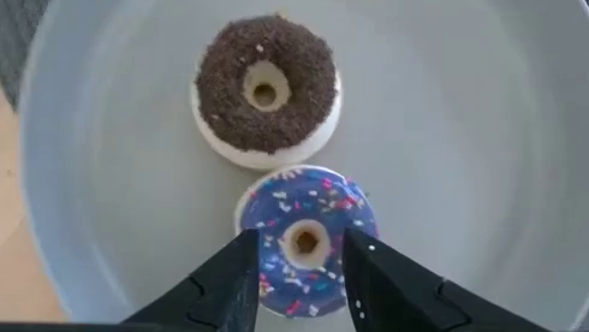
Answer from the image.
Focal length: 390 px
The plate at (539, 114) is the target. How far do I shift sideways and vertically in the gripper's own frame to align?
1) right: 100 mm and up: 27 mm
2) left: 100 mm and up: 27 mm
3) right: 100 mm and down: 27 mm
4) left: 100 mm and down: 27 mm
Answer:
1)
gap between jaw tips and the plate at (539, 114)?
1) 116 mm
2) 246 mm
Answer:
1)
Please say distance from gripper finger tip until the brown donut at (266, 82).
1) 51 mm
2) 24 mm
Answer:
1)
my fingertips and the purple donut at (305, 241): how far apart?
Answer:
11 mm.
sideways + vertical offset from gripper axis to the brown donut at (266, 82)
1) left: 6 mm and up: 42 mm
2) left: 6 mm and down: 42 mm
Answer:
1)
